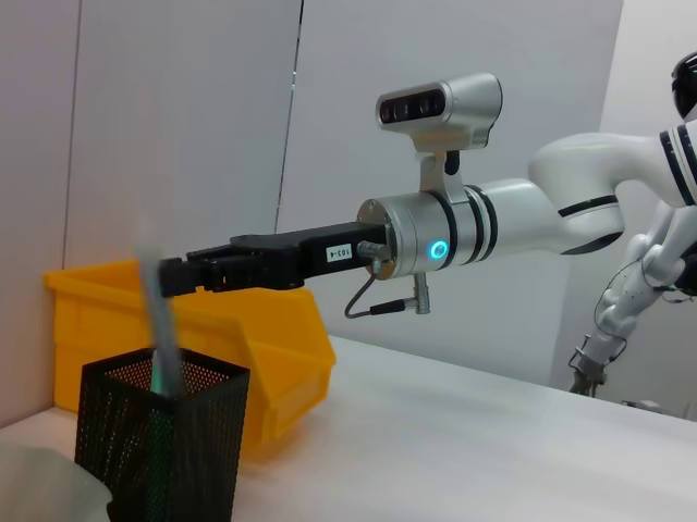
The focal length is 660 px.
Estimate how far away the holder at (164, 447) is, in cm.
38.8
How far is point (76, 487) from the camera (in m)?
0.37
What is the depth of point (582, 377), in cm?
213.1
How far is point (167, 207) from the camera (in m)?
0.69
